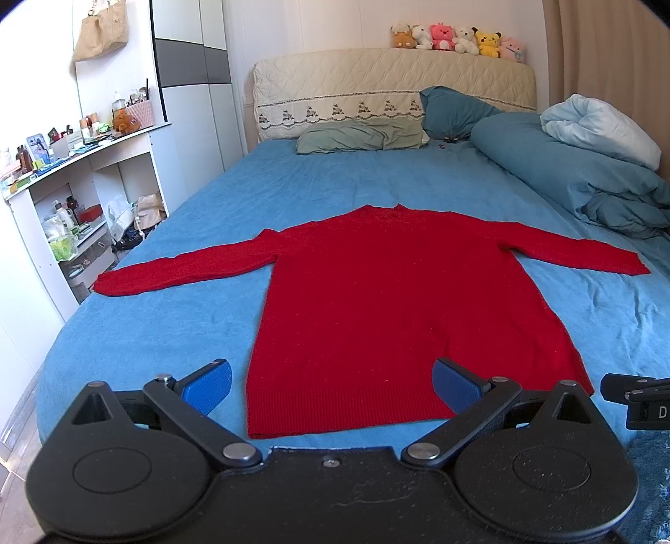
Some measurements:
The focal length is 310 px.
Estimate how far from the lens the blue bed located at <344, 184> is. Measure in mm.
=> That's 925 millimeters.
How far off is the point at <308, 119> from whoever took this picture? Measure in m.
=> The point at <308, 119> sits about 1.644 meters away.
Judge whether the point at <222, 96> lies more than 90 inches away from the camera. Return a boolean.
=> false
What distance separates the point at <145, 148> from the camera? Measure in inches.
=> I'd estimate 35.5 inches.
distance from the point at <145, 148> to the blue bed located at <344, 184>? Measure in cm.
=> Roughly 74.8 centimeters in a straight line.
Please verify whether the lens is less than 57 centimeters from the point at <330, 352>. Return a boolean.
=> true
